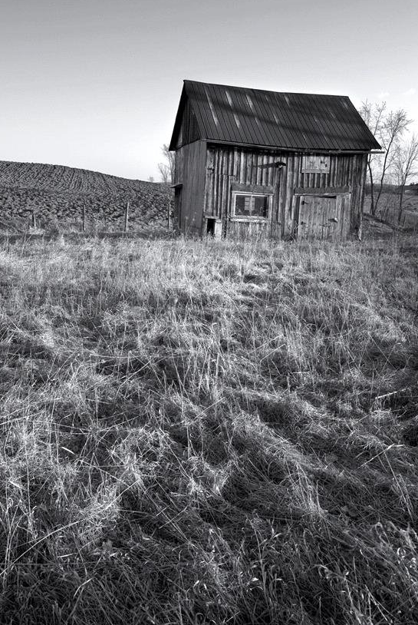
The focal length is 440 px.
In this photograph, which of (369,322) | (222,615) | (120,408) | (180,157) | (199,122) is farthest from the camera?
(180,157)

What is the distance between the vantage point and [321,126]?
17.9m

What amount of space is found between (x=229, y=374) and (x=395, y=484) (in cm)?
184

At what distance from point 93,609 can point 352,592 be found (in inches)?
46.5

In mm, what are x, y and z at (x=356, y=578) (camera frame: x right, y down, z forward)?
(676, 1220, 2027)

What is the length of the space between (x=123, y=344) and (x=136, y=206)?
1425 inches

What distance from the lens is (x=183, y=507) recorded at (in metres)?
2.60

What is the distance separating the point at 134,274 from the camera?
25.7ft

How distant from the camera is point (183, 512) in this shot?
8.29 ft

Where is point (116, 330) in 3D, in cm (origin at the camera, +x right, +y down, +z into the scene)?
(-112, 22, 542)

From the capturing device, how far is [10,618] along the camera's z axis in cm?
192

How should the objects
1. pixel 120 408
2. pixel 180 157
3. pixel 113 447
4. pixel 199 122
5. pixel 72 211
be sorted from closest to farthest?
pixel 113 447 → pixel 120 408 → pixel 199 122 → pixel 180 157 → pixel 72 211

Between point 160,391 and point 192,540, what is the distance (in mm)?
1714

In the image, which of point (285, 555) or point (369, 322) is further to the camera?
point (369, 322)

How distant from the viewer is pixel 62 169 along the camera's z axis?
67444 mm

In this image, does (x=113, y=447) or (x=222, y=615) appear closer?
(x=222, y=615)

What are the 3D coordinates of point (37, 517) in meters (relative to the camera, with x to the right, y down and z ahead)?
(-0.97, 1.15, 2.48)

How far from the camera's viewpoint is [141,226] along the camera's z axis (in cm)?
2894

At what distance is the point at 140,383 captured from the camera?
4.05m

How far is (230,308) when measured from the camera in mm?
6273

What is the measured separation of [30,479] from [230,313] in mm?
3715

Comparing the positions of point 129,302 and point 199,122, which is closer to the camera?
point 129,302

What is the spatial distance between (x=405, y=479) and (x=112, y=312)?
4.27 m
